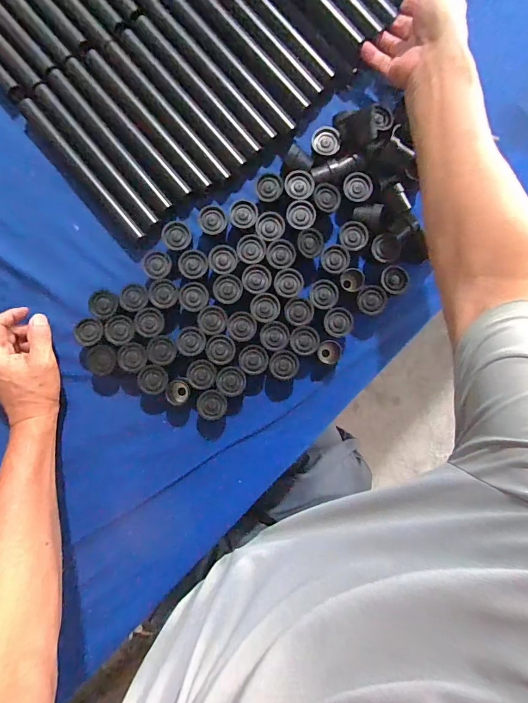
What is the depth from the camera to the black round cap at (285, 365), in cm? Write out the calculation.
Opposite edges: (268, 365), (299, 365)
Real size across the line of sight ≈ 3.9 cm
Size in the image = 299 - 268 = 31 px
Focal length ≈ 360 px
Distance from the camera = focal length × real size / size in the image = 360 × 3.9 / 31 = 45.3 cm
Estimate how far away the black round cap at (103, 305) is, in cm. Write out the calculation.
Opposite edges: (88, 305), (118, 305)
Real size across the line of sight ≈ 3.8 cm
Size in the image = 118 - 88 = 30 px
Distance from the camera = focal length × real size / size in the image = 360 × 3.8 / 30 = 45.6 cm
